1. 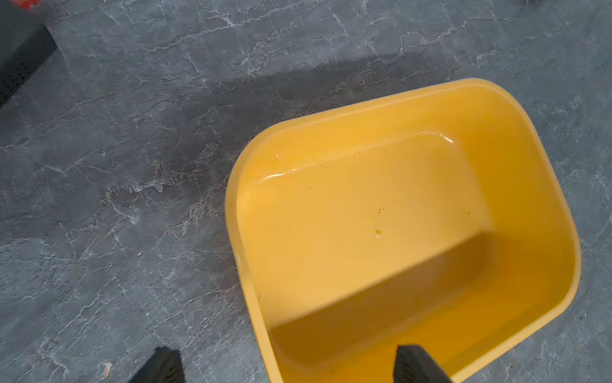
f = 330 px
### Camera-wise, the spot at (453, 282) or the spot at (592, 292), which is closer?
the spot at (453, 282)

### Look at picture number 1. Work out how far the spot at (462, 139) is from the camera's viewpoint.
310 mm

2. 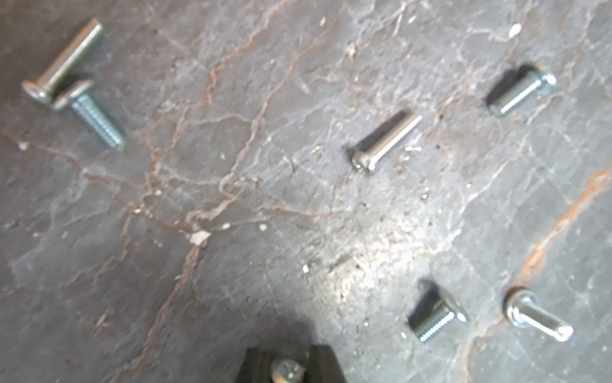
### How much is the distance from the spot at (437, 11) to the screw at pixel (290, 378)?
106 mm

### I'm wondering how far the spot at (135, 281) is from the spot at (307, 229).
48 mm

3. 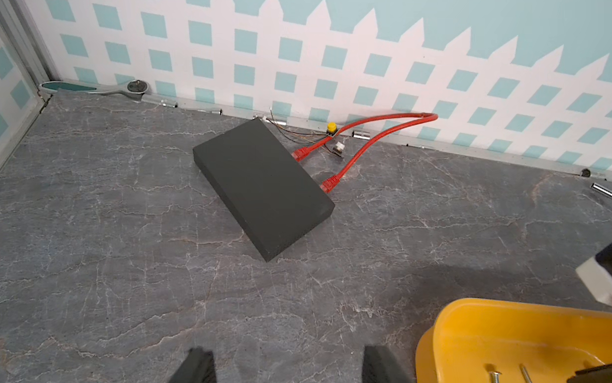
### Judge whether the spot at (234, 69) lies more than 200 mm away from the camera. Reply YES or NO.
YES

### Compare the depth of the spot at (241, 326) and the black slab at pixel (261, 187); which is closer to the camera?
the spot at (241, 326)

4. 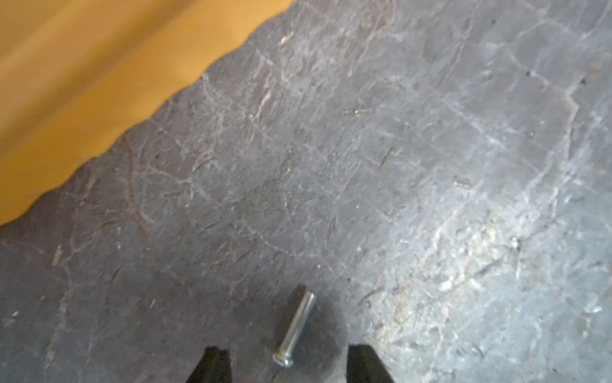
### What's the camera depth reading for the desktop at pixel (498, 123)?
104 mm

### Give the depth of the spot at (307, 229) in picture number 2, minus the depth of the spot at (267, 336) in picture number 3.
-233 mm

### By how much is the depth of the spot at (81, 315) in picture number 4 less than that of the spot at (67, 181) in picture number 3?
265 mm

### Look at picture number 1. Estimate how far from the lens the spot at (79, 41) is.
219 mm

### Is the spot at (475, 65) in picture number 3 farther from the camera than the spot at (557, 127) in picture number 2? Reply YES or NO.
YES

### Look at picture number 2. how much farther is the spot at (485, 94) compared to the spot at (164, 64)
23 mm

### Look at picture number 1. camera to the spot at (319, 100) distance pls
280 mm

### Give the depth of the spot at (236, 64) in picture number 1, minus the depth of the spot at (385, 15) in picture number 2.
165 mm

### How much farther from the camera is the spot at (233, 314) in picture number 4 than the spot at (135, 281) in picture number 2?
21 mm

